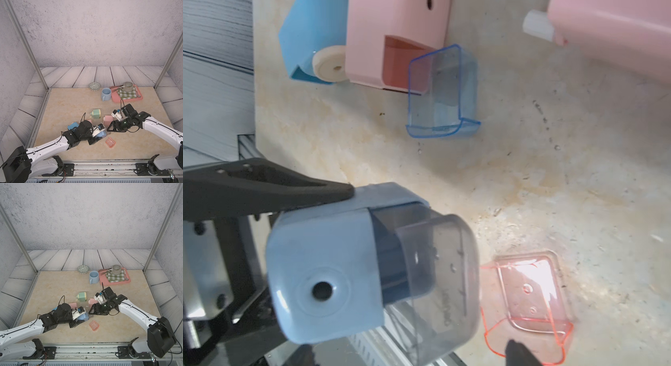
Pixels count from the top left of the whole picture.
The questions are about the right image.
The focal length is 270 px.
Pixel (462, 119) — depth?
a. 190mm b. 472mm c. 121mm d. 300mm
=> a.
Report the depth value at the blue-rimmed tray seen at (441, 92).
a. 228mm b. 130mm
=> a.
Say which is nearer to the lens: pixel (423, 163) or pixel (562, 251).
a. pixel (562, 251) b. pixel (423, 163)
=> a.
